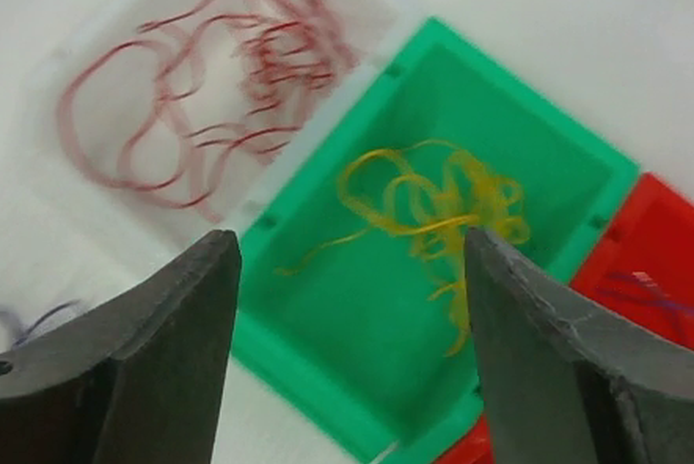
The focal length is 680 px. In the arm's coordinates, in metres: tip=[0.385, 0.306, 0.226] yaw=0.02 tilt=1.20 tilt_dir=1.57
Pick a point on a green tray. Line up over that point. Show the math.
Green tray: at (346, 335)
Going straight down, the gripper lands at: (329, 322)
Error right in the image ~ 0.009 m
Error up in the image ~ -0.006 m
Image right, in the arm's axes = (cos(yaw), sin(yaw)) = (cos(0.02), sin(0.02)) = (1.000, 0.020)
Image up, in the arm's axes = (-sin(yaw), cos(yaw)) = (-0.020, 1.000)
Move = error right * image right + error up * image up = 0.009 * (1.000, 0.020) + (-0.006) * (-0.020, 1.000) = (0.009, -0.006) m
New position = tip + move = (0.385, 0.306) + (0.009, -0.006) = (0.394, 0.300) m
Distance to move = sqrt(0.009**2 + (-0.006)**2) = 0.011 m
Lined up already (within 0.02 m)? 0.011 < 0.02, so yes
